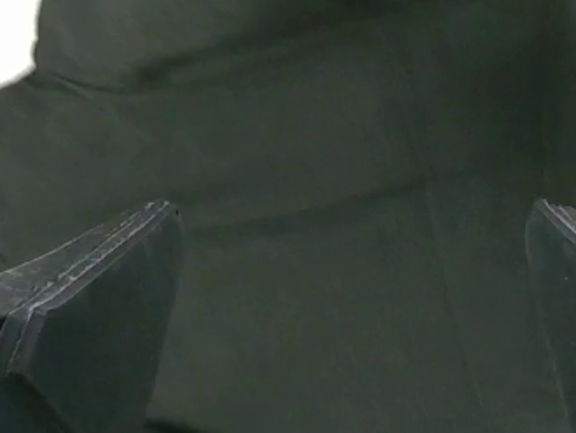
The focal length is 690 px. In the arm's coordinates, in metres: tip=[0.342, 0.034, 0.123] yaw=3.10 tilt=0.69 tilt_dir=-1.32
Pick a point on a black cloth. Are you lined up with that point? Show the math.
Black cloth: at (355, 82)
Where the gripper would land if it went straight down: (416, 109)
Error right in the image ≈ -0.023 m
Error up in the image ≈ 0.009 m
Image right, in the arm's axes = (cos(yaw), sin(yaw)) = (cos(3.10), sin(3.10)) = (-0.999, 0.042)
Image up, in the arm's axes = (-sin(yaw), cos(yaw)) = (-0.042, -0.999)
Move = error right × image right + error up × image up = -0.023 × (-0.999, 0.042) + 0.009 × (-0.042, -0.999) = (0.023, -0.010) m
Target = tip + move = (0.342, 0.034) + (0.023, -0.010) = (0.365, 0.024) m
Length of the move = √(0.023² + (-0.010)²) = 0.025 m
Lined up (within 0.02 m)? 0.025 ≥ 0.02, so no
